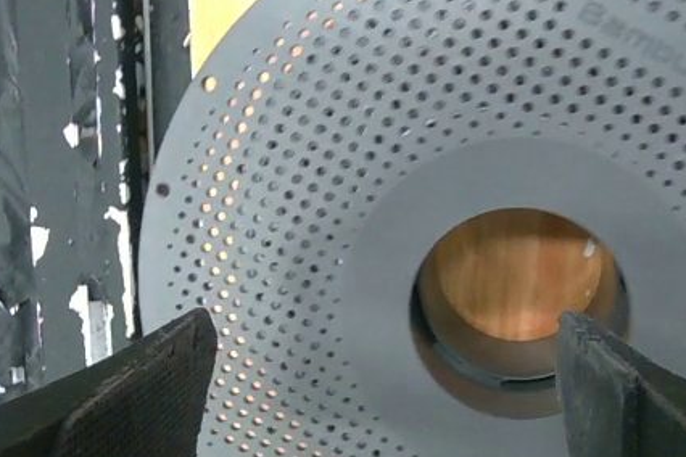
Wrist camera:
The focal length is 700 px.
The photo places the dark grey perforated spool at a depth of 0.157 metres.
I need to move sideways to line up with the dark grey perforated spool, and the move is 0.037 metres to the right.
